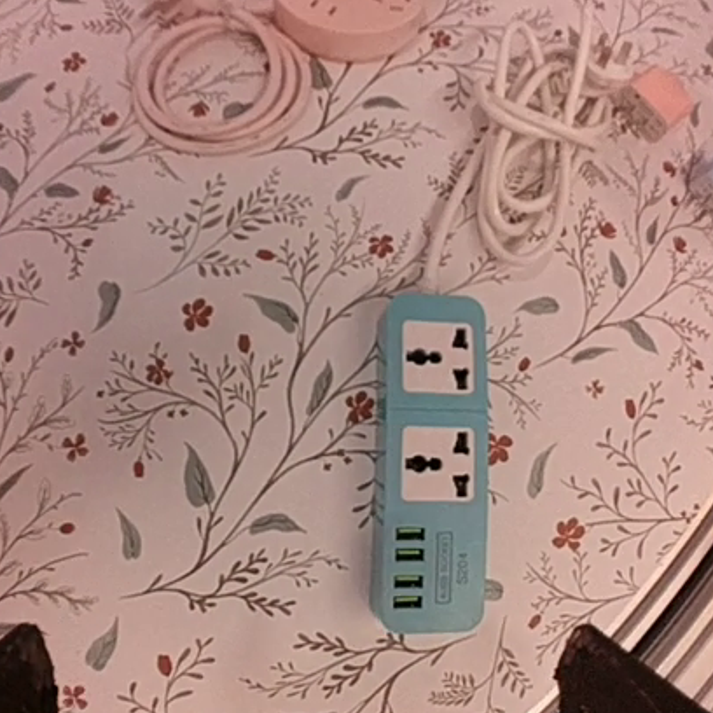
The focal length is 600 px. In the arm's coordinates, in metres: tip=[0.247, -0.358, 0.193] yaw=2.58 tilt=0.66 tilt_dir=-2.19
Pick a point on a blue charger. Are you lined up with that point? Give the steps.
Blue charger: pixel (432, 469)
Where the gripper would land if lowered vertically: (288, 558)
Offset right in the image ≈ 0.065 m
Offset up in the image ≈ 0.042 m
Image right, in the arm's axes = (cos(yaw), sin(yaw)) = (cos(2.58), sin(2.58)) = (-0.846, 0.533)
Image up, in the arm's axes = (-sin(yaw), cos(yaw)) = (-0.533, -0.846)
Move = offset right · image right + offset up · image up = 0.065 · (-0.846, 0.533) + 0.042 · (-0.533, -0.846) = (-0.077, -0.001) m
New position = tip + move = (0.247, -0.358) + (-0.077, -0.001) = (0.170, -0.359) m
Distance to move = √((-0.077)² + (-0.001)²) = 0.077 m
Lined up (within 0.02 m)? 0.077 ≥ 0.02, so no
